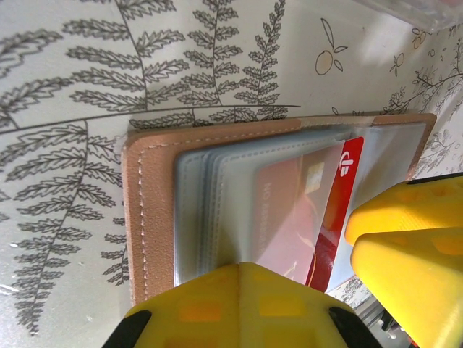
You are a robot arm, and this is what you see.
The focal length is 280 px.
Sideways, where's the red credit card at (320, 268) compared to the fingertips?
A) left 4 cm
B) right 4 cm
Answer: B)
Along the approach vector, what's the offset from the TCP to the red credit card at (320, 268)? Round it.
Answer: 3 cm
